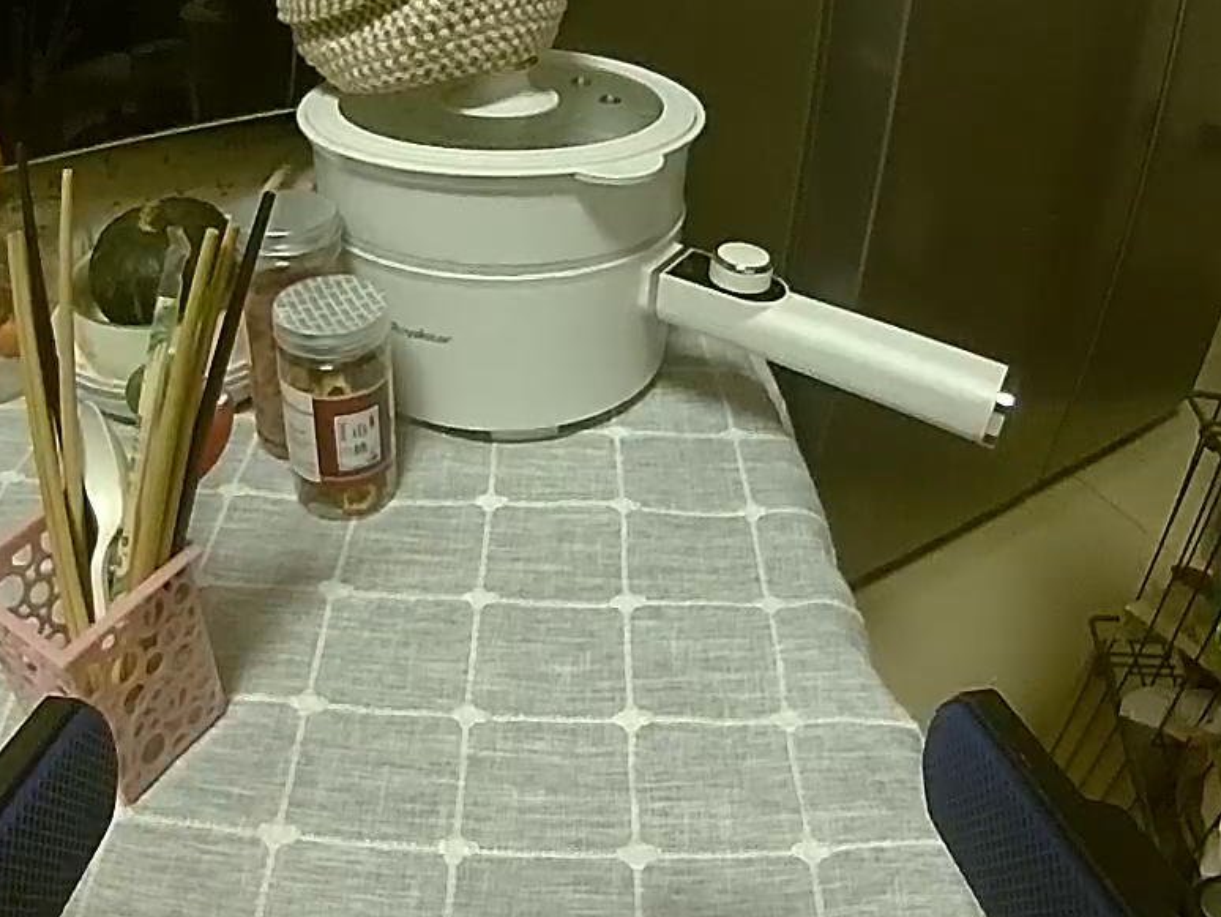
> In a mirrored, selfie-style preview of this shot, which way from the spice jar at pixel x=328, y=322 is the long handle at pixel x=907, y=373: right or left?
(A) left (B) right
A
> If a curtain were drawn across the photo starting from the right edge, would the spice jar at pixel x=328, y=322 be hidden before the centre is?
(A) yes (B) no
B
